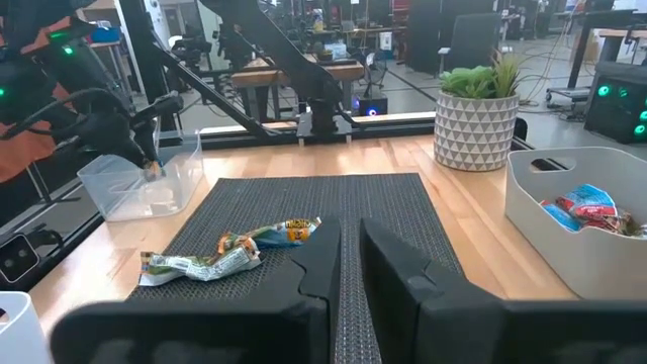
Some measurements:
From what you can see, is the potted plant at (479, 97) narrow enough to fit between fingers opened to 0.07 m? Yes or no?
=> No.
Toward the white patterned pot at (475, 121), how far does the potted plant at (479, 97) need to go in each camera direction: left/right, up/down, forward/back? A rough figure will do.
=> Left 0.01 m, down 0.04 m, back 0.00 m.
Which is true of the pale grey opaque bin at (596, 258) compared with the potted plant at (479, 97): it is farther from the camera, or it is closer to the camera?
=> Closer.
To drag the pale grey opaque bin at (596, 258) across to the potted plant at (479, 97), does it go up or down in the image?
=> Up.
